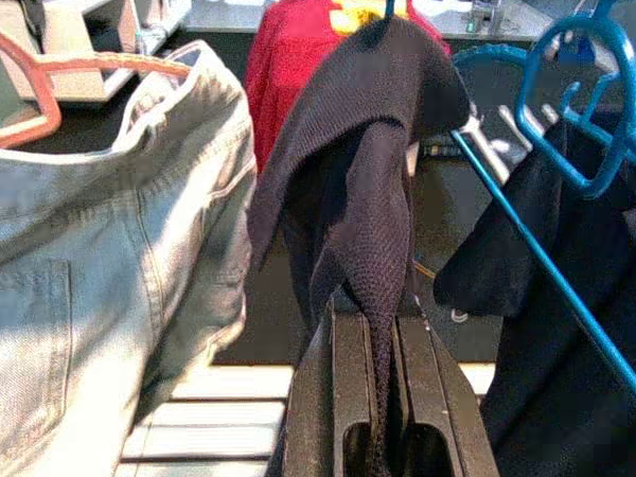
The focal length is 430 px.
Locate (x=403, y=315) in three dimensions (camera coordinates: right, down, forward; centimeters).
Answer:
(1.8, 1.6, 8.8)

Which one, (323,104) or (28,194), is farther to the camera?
(28,194)

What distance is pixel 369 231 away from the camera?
0.097 meters

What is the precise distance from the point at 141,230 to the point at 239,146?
11.4 centimetres

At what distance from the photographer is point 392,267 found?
3.60 inches

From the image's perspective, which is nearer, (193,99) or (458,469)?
(458,469)

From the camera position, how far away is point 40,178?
215 millimetres

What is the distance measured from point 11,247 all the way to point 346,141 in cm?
19.8

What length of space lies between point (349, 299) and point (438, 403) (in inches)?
1.09

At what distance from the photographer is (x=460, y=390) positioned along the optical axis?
0.073 meters

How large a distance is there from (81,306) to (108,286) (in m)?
0.020

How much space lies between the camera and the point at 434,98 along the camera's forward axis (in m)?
0.161

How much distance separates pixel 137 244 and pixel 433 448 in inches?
10.48

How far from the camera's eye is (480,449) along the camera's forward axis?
6.5cm

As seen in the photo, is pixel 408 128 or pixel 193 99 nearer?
pixel 408 128

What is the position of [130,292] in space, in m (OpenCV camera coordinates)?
(-0.124, 0.035, 0.288)

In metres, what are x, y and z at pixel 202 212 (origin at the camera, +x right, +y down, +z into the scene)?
(-0.090, -0.021, 0.338)

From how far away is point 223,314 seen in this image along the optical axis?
43.0 cm

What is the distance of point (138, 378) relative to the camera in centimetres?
29.4

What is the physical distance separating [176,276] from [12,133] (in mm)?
134

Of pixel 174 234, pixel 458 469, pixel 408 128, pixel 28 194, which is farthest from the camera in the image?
pixel 174 234

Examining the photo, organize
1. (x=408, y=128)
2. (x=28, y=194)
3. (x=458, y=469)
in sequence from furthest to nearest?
(x=28, y=194), (x=408, y=128), (x=458, y=469)

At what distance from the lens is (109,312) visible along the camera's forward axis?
0.279 meters
